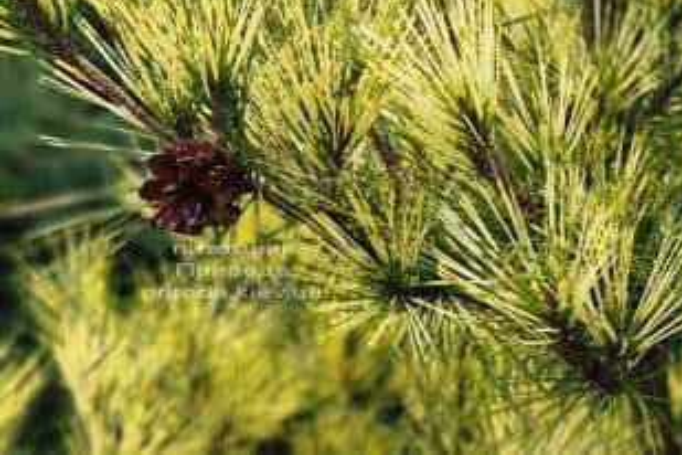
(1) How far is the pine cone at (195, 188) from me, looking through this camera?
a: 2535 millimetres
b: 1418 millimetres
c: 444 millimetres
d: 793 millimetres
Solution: d
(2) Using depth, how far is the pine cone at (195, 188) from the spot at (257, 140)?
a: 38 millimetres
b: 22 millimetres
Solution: a
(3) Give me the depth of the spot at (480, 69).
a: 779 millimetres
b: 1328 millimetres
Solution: a
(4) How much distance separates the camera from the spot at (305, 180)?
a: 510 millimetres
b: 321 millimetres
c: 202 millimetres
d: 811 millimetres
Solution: d
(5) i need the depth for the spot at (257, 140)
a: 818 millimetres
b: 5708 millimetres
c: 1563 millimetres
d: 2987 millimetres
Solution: a
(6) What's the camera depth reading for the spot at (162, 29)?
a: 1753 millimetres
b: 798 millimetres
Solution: b
